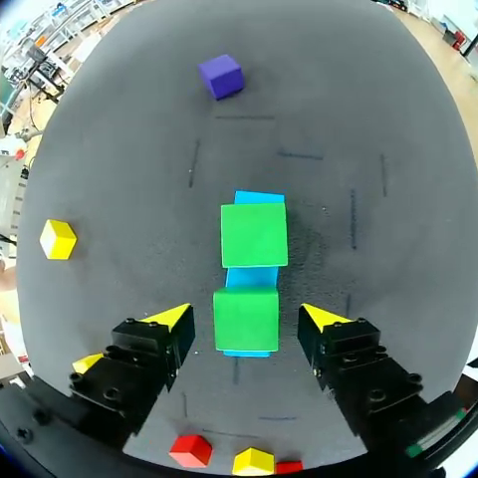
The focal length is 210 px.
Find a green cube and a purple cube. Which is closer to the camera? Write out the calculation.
Green cube: pixel (252, 228), depth ≈ 9.7 cm
Purple cube: pixel (221, 74), depth ≈ 14.2 cm
Compare the depths: 9.7 < 14.2
Closer: green cube
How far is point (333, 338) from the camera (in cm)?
7.0
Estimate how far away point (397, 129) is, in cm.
15.3
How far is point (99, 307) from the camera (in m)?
0.15
